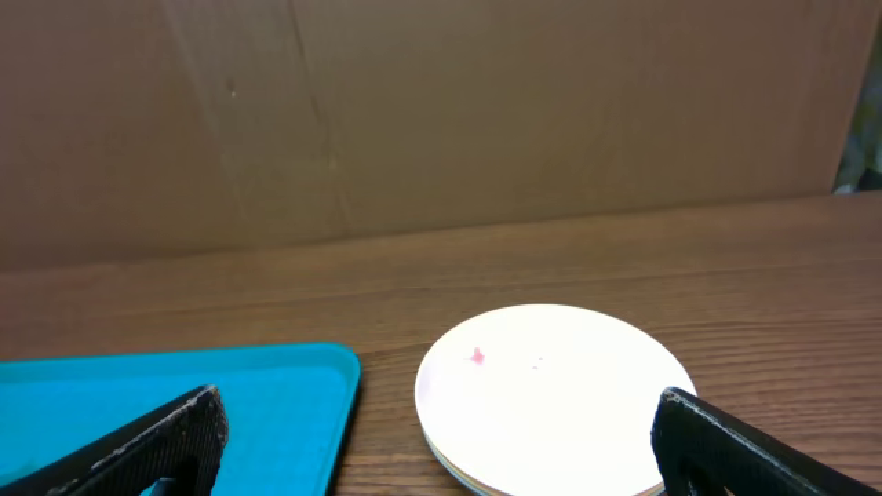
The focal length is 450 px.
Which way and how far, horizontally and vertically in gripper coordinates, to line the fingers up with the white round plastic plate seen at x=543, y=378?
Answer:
right 7.8 cm / down 15.5 cm
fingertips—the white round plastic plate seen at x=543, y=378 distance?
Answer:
around 25.6 cm
